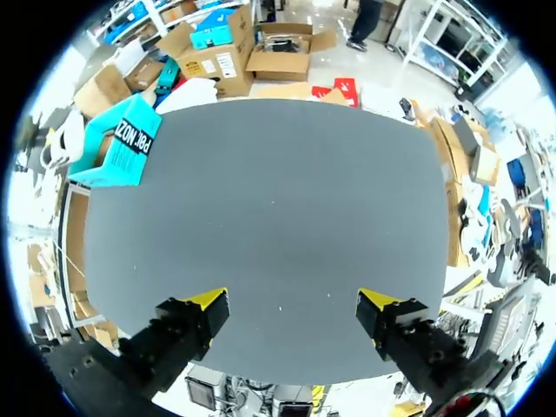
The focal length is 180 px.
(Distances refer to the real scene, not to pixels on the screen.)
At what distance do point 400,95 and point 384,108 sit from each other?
1.105 ft

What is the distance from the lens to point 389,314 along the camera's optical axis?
0.212 ft

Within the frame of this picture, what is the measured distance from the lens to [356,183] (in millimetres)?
363

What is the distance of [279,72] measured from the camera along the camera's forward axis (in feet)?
3.768

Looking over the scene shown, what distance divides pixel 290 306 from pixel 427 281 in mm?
335

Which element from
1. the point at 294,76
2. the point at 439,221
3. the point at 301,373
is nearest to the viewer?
the point at 301,373

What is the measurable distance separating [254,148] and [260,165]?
47mm

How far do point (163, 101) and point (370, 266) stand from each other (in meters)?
1.581

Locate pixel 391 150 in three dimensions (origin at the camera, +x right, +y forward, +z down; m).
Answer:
(0.250, 0.377, -0.176)

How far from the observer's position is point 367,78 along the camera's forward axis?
51.19 inches

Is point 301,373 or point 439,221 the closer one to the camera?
point 301,373

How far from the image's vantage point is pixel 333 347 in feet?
1.034

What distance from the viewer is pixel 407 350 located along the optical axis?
4.6 centimetres

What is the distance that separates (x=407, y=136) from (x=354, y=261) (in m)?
0.370

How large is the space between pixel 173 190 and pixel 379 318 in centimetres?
44.4

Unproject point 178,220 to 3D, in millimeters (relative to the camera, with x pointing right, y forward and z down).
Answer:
(-247, 351, -4)

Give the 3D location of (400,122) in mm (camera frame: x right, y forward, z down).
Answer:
(316, 393, -285)

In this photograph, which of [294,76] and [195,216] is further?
[294,76]

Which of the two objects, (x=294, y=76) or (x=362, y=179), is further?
(x=294, y=76)

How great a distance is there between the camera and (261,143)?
1.229ft

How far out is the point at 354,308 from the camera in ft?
1.076

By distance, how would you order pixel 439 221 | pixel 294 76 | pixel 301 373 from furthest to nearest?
pixel 294 76
pixel 439 221
pixel 301 373

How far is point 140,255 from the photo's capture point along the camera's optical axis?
1.110 ft
